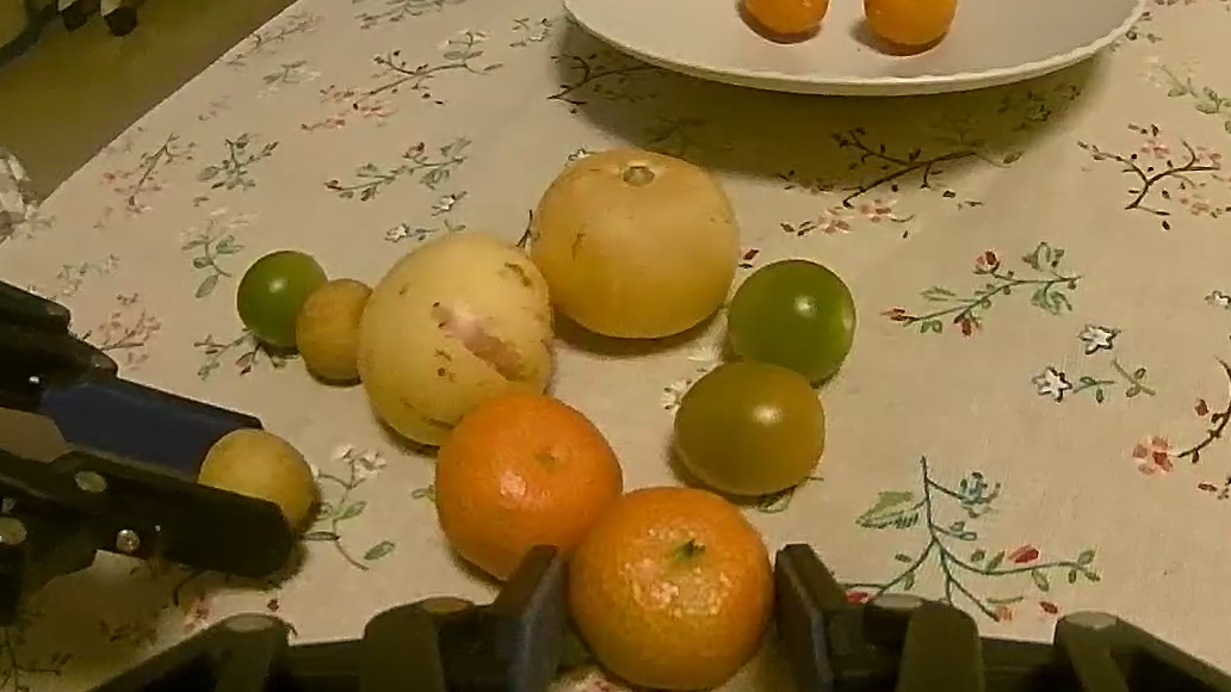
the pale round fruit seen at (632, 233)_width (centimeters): 5.0
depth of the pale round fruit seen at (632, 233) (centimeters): 20.3
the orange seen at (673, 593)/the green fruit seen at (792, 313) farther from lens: green fruit
